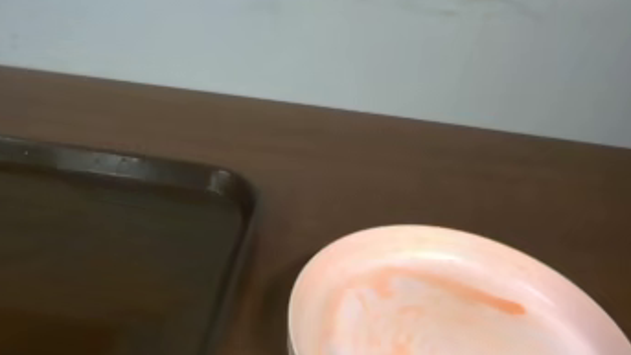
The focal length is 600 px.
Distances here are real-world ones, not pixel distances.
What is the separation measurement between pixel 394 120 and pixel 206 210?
10.09 inches

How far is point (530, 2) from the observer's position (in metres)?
0.556

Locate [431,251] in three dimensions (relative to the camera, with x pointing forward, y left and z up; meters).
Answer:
(0.379, -0.074, -0.047)

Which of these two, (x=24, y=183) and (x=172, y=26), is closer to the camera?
(x=24, y=183)

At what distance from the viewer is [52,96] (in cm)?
57.5

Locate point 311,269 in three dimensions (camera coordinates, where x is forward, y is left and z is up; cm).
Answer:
(34.3, 0.2, -5.3)

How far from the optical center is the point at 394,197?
48.1 centimetres

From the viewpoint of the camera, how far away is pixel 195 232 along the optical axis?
40.9 centimetres

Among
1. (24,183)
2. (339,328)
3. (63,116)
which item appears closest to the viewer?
(339,328)

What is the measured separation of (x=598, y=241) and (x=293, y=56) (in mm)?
328

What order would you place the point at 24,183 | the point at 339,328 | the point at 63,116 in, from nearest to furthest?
the point at 339,328
the point at 24,183
the point at 63,116

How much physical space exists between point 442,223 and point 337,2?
0.244m

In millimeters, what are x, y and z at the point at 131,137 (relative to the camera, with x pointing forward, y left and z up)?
(521, 160, 35)

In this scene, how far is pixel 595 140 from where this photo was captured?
62.2 cm

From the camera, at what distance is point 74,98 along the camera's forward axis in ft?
1.892

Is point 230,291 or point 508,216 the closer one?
point 230,291

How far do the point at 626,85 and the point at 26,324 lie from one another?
1.847 feet

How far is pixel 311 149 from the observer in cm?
54.0

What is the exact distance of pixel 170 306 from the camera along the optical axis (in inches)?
13.52

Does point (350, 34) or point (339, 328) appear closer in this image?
point (339, 328)

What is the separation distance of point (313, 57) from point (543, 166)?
9.70 inches

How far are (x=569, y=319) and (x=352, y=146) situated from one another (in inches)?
10.29

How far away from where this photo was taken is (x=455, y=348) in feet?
1.094
